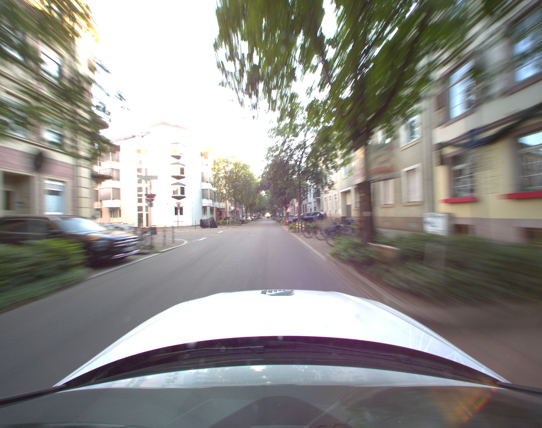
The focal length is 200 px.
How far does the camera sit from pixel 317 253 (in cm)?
771

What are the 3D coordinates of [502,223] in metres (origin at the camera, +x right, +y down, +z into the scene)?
(8.21, 0.38, 7.32)

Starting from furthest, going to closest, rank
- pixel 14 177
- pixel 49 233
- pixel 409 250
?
pixel 14 177, pixel 49 233, pixel 409 250

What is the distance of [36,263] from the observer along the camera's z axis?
438cm

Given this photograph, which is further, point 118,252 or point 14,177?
point 14,177

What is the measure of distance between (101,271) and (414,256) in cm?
836

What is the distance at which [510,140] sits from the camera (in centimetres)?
703

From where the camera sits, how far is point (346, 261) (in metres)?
5.43

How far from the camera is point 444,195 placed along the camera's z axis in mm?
9724

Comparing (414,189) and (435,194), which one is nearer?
(435,194)

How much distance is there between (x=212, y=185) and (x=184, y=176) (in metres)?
10.4

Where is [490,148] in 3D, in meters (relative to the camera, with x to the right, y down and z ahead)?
(8.17, -2.39, 7.67)

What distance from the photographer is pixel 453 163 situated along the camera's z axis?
30.8ft

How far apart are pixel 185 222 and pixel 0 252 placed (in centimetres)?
2536

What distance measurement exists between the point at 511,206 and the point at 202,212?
113 ft

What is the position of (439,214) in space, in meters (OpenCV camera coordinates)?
(7.80, 0.09, 9.62)

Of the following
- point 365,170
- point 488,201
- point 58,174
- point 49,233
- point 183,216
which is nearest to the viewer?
point 365,170

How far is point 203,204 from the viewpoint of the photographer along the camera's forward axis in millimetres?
34720

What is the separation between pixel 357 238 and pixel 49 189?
1511 centimetres

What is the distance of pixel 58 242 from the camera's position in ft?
17.3

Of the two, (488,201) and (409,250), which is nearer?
(409,250)

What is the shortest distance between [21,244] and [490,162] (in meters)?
14.8

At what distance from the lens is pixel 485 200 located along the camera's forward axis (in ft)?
25.9
